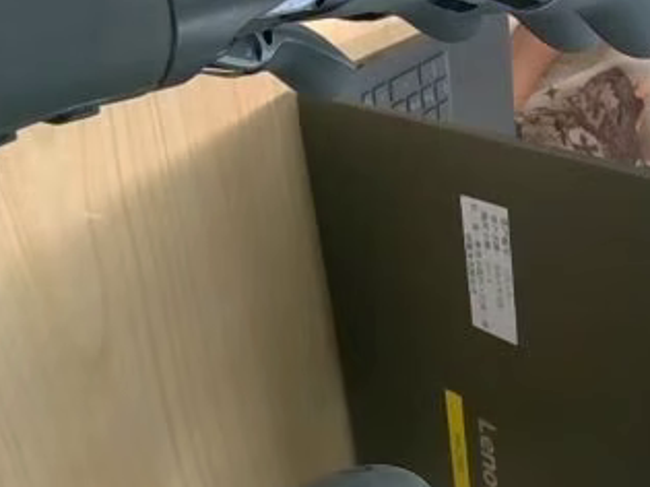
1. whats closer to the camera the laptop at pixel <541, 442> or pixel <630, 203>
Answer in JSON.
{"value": "pixel <630, 203>"}
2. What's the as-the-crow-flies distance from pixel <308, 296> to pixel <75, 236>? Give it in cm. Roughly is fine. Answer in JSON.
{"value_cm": 16}
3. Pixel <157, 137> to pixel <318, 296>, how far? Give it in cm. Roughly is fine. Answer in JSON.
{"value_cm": 15}
